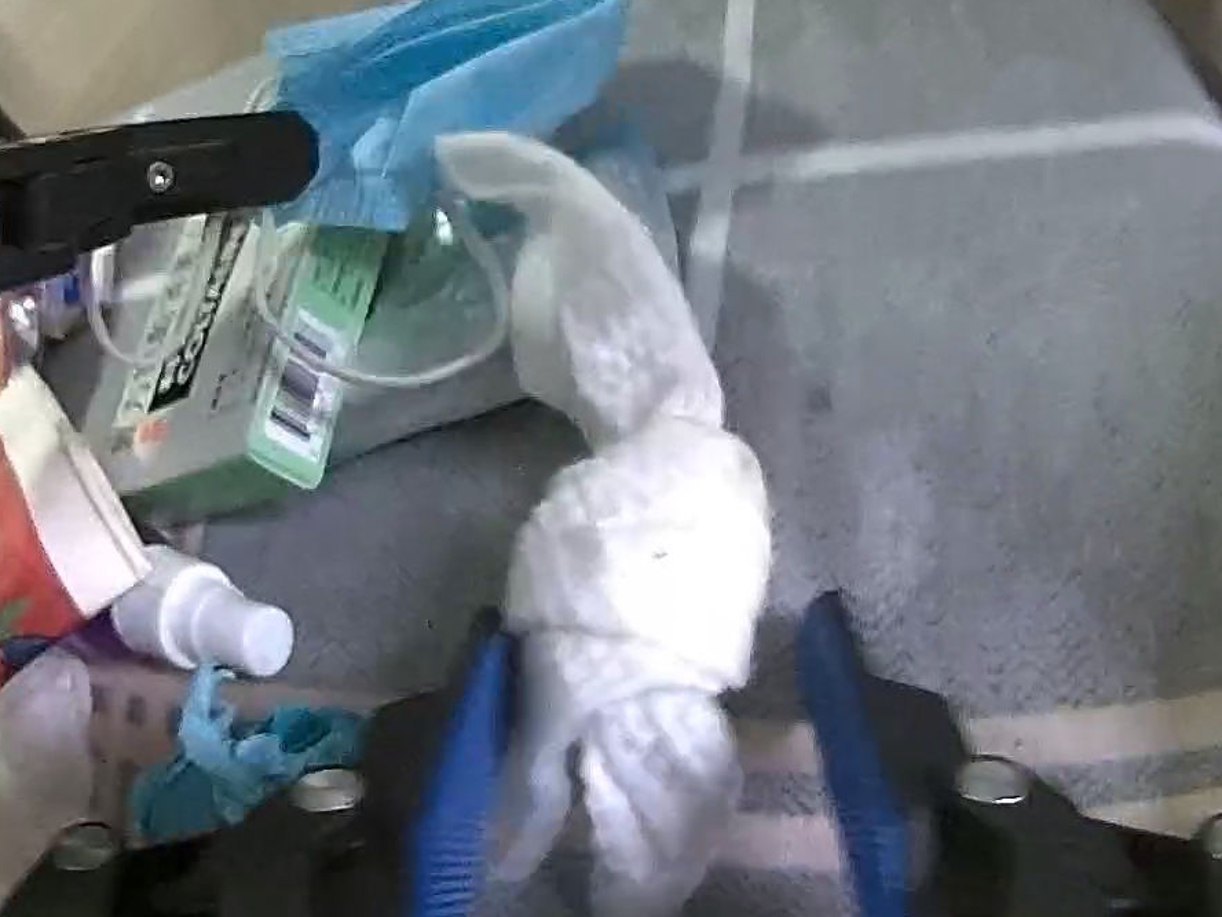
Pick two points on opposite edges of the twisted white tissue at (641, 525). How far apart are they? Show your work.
Physical size ≈ 3.7 cm
Endpoints: (516, 536), (771, 514)
Size in the image = √((771 − 516)² + (536 − 514)²) = 256 px
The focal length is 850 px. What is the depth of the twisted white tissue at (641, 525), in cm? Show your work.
Distance from the camera = focal length × physical size / size in the image = 850 × 3.7 / 256 = 12.3 cm
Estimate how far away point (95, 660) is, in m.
0.165
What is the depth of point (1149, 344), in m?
0.132
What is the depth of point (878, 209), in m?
0.162
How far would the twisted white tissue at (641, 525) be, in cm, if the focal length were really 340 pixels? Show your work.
Distance from the camera = focal length × physical size / size in the image = 340 × 3.7 / 256 = 4.9 cm
